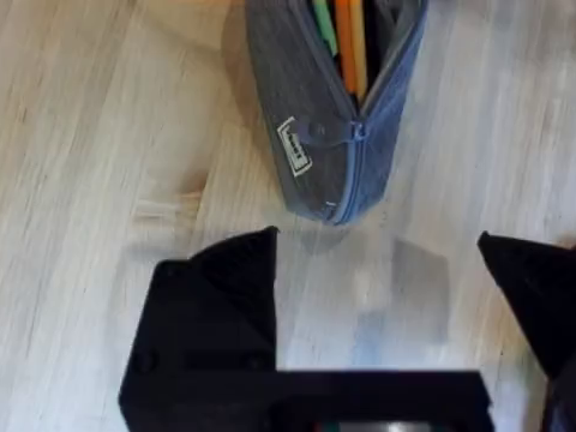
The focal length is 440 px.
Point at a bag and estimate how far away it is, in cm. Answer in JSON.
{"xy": [333, 138], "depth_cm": 26.0}
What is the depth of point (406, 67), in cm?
27.1
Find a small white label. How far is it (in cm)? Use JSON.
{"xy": [300, 161], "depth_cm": 29.6}
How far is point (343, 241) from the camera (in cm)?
33.6
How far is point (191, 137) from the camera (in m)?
0.34
